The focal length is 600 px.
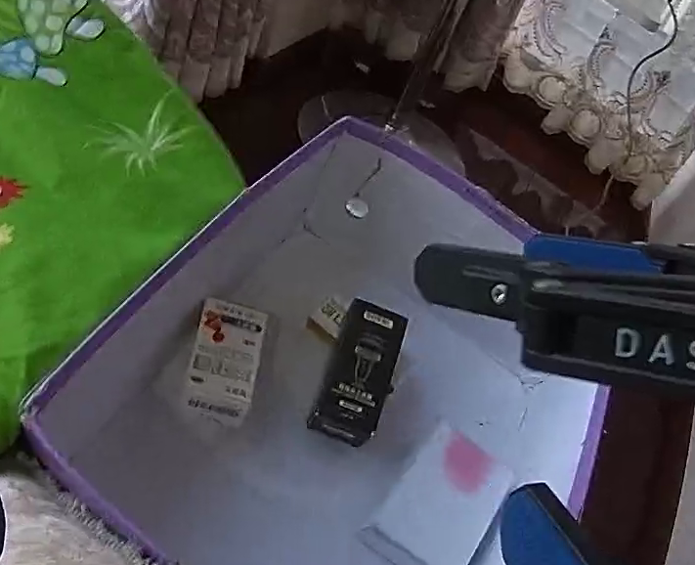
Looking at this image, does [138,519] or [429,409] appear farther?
[429,409]

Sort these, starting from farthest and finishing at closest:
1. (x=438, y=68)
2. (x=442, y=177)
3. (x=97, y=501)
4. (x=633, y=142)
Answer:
(x=438, y=68), (x=633, y=142), (x=442, y=177), (x=97, y=501)

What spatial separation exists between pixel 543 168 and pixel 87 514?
1.708 meters

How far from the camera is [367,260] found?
49.3 cm

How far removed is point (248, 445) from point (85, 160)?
196 mm

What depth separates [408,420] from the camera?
41.3 centimetres

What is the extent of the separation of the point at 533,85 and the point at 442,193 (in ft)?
4.493

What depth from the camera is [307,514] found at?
1.122 ft

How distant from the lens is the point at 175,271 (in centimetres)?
29.8

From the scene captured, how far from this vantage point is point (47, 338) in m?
0.248

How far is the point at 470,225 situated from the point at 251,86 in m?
1.137

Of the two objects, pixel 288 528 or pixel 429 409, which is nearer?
pixel 288 528

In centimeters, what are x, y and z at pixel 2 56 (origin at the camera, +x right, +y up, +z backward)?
(-22.0, 15.3, -32.9)

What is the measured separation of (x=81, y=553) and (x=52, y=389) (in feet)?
0.257

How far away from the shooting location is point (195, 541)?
309mm

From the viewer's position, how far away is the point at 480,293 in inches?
7.00

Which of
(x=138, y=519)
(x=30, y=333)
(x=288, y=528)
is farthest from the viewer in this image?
(x=288, y=528)

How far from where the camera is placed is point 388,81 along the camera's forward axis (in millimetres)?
1671

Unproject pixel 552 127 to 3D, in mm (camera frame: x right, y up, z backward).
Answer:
(602, 444, -1638)

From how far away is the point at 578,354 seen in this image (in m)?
0.131

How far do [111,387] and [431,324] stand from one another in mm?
267

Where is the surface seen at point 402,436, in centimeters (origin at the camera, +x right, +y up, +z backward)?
(3.9, -10.4, -40.1)

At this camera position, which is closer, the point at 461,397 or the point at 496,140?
the point at 461,397
